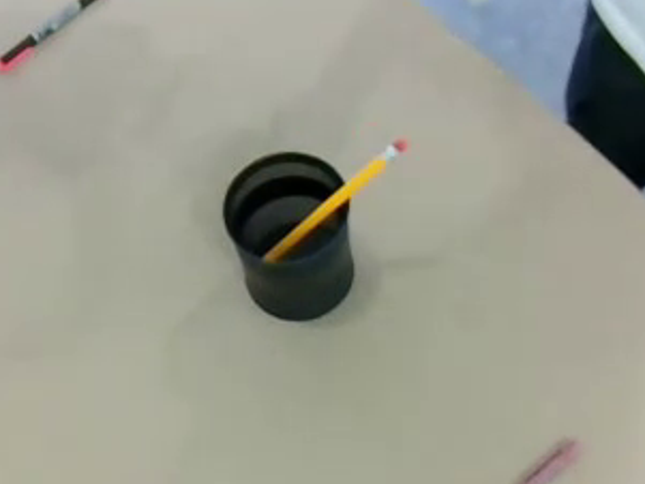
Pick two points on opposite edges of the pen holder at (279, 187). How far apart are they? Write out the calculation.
Real span ≈ 11.9 cm
Edges: (272, 155), (310, 318)
Apparent span = √((310 − 272)² + (318 − 155)²) = 167 px
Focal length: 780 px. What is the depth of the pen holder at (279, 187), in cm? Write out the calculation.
Depth = focal length × real span ÷ apparent span = 780 × 11.9 ÷ 167 = 55.6 cm
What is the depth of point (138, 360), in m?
0.58
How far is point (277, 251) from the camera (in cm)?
50.4
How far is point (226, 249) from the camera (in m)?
0.60
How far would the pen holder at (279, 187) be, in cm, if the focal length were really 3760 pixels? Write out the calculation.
Depth = focal length × real span ÷ apparent span = 3760 × 11.9 ÷ 167 = 267.9 cm
